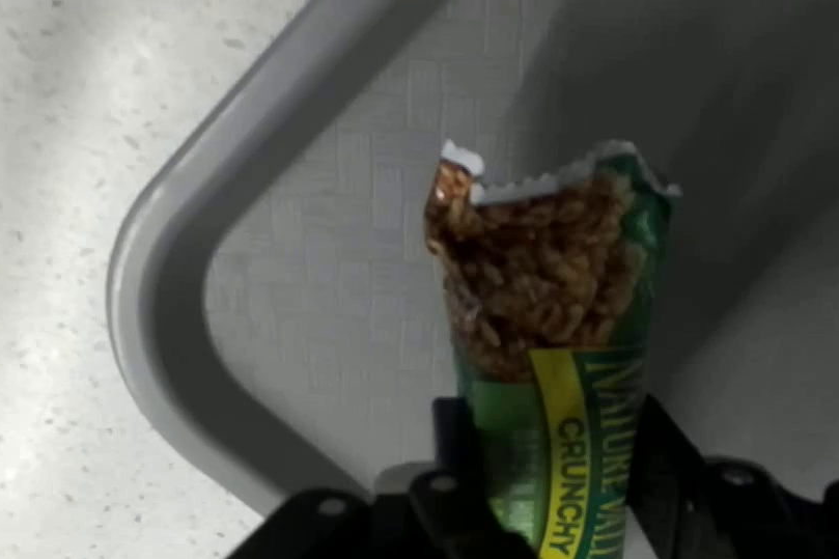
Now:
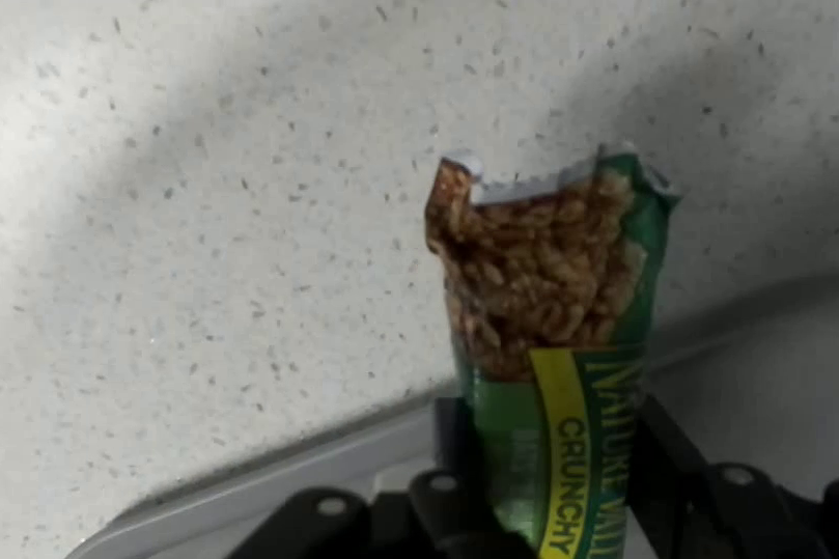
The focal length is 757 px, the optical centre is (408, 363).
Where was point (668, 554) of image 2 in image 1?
on the gripper
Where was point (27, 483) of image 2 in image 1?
[47, 196]
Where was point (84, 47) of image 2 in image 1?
out of view
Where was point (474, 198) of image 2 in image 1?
moved
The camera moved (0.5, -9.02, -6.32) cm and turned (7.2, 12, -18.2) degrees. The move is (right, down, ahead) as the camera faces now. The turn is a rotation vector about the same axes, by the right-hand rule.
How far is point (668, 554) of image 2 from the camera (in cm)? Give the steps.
Same point in image 1: it moves with the camera, so can't triangulate
Depth ≈ 13.7 cm
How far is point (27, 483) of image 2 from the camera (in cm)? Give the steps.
Same point in image 1: (47, 196)
Lens distortion: small
Without the rotation = (47, 196) rotated by (-7.2, -12, 18.2) degrees = (-88, 138)
Disparity in y = 138 - 483 = -345 px
Pixels from centre = 138 - 363 = -225 px
Depth = (focal length × move down - pixels from centre × move ahead) / disparity = (757 × (-9.02) - (-225) × (-6.32)) / (-345) = (-6828.14 - 1422) / (-345) = -8250.14 / (-345) = 23.9 cm
